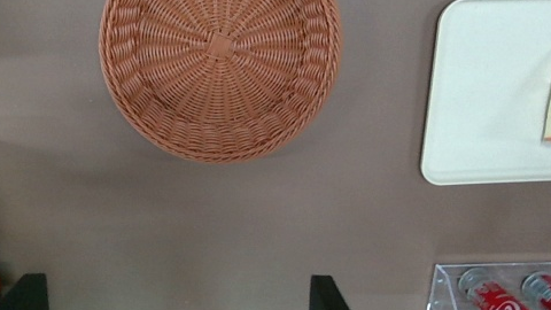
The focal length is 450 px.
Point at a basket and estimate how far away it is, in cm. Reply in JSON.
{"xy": [220, 23], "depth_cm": 57.3}
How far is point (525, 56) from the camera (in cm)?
60.9
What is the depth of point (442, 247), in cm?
70.3
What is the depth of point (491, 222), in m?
0.692
